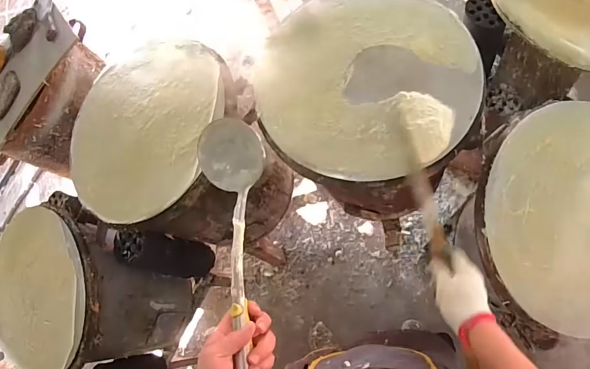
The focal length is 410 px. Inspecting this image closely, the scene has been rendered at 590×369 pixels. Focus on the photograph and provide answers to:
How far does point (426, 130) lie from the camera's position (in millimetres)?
589

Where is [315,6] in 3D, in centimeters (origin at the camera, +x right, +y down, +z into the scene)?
(3.0, -33.6, 71.2)

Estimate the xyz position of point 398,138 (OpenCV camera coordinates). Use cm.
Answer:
(16.1, -7.3, 61.6)

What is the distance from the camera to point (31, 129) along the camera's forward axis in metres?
0.832

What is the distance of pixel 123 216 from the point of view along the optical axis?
719 millimetres

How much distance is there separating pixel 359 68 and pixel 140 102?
0.432 m

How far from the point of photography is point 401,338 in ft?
2.329

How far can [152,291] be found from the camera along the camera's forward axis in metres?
0.978

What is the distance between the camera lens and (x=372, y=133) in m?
0.627

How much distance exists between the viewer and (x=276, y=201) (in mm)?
1056

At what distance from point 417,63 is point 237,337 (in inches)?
20.51

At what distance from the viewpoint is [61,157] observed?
970mm

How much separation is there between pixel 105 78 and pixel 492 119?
933 mm

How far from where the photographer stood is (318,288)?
4.749 ft

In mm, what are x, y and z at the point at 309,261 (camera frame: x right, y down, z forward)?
(50, 276, 1439)
